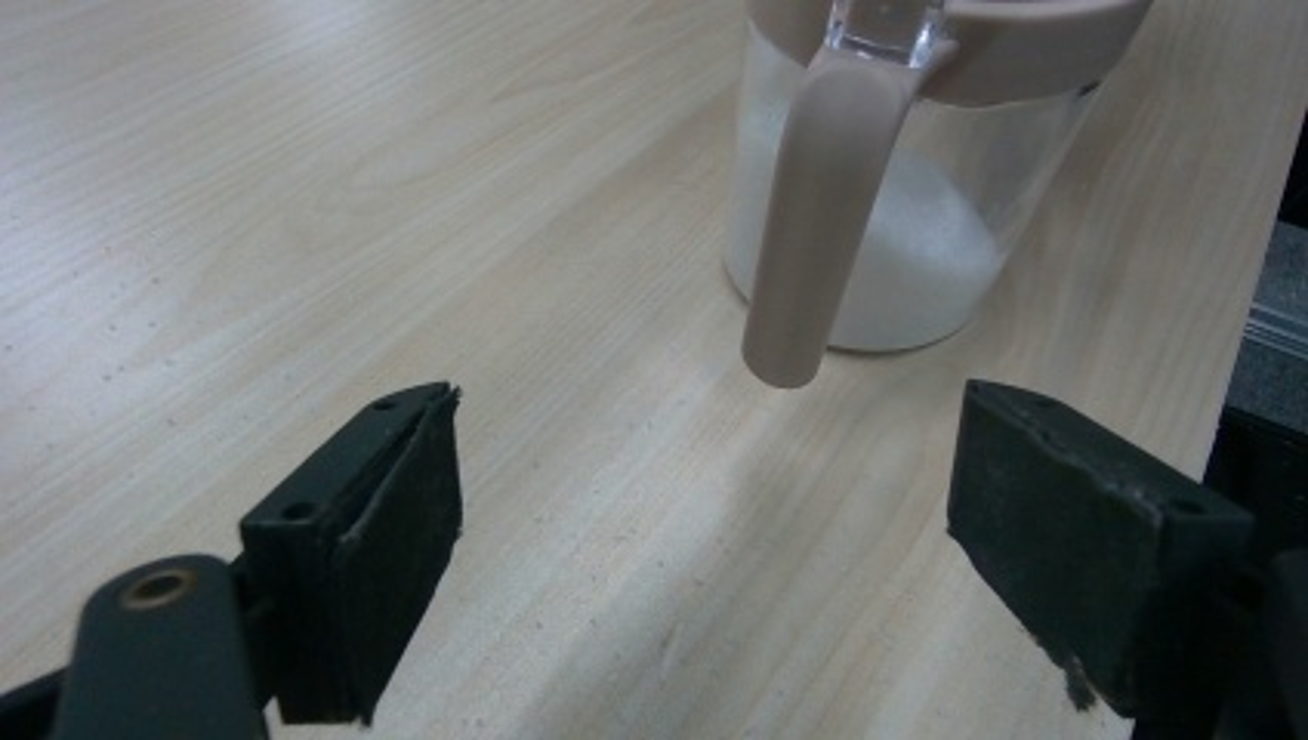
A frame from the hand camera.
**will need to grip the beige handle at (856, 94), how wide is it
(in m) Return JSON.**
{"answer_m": 0.017}

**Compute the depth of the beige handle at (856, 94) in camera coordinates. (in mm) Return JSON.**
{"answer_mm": 107}

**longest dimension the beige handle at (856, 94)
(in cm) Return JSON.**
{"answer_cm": 6.6}

